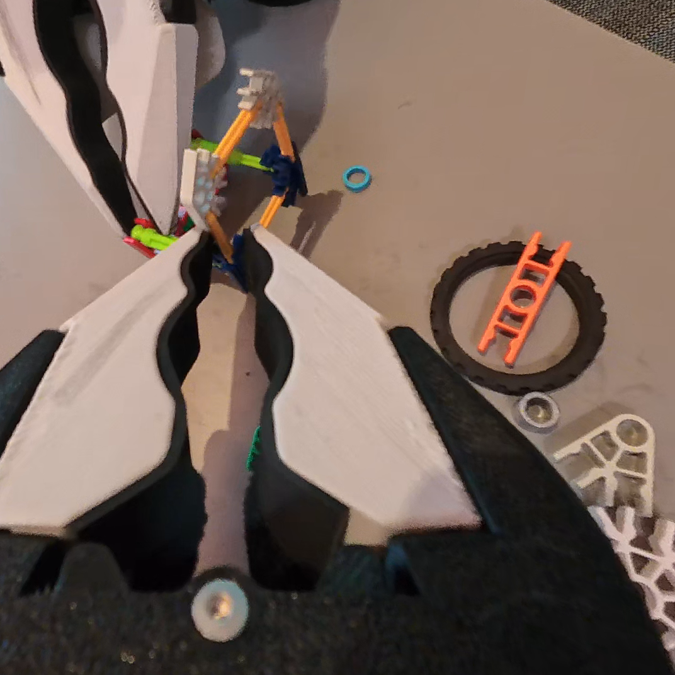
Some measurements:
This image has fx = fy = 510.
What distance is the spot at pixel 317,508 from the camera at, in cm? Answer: roughly 7.1 cm
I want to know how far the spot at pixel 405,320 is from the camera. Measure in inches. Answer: roughly 6.6 in
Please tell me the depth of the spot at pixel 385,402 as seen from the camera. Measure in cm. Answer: roughly 8.4 cm
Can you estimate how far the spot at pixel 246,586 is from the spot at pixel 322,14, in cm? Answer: roughly 21.5 cm
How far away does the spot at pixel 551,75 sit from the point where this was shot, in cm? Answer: roughly 18.6 cm
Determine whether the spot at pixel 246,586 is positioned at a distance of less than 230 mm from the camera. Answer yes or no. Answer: yes
